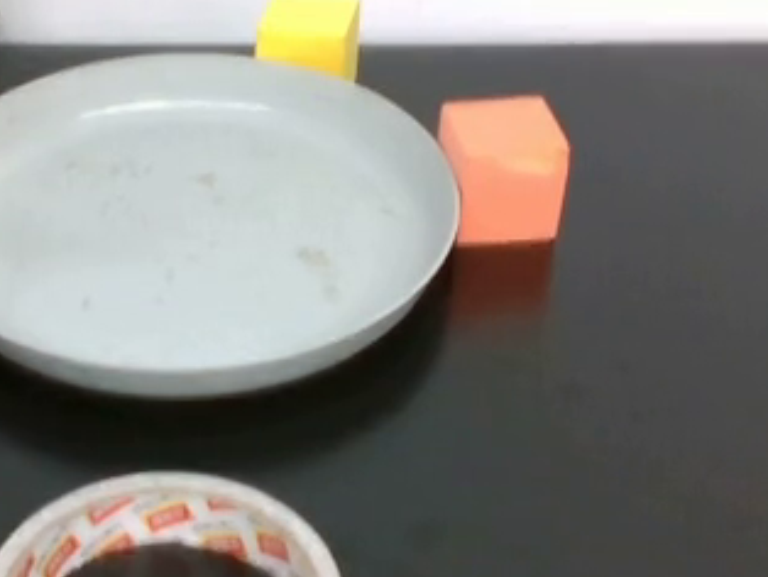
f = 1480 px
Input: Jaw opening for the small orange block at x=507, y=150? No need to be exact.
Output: About 4 centimeters.
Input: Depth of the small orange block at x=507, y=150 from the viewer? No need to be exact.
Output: About 51 centimeters.
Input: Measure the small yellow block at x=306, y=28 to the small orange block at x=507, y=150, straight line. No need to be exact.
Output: About 11 centimeters.
